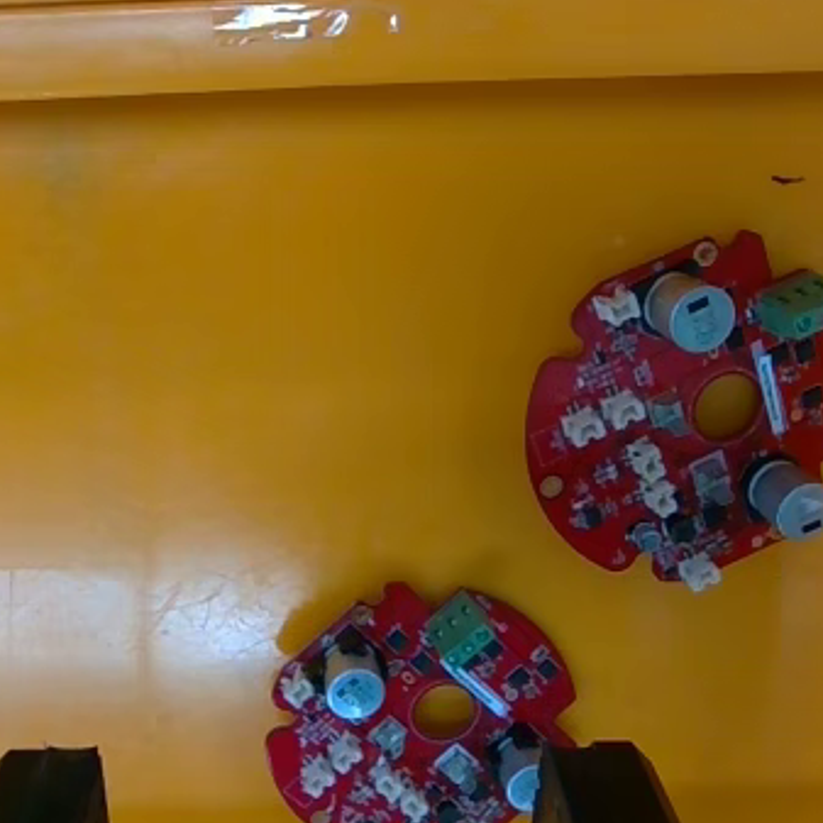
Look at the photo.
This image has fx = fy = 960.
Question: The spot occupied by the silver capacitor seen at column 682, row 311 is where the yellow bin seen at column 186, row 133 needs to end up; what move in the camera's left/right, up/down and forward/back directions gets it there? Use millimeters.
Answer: 115 millimeters right, 43 millimeters down and 12 millimeters back

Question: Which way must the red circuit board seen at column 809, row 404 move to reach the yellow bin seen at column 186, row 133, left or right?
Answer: Left

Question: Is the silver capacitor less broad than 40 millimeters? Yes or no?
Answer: Yes

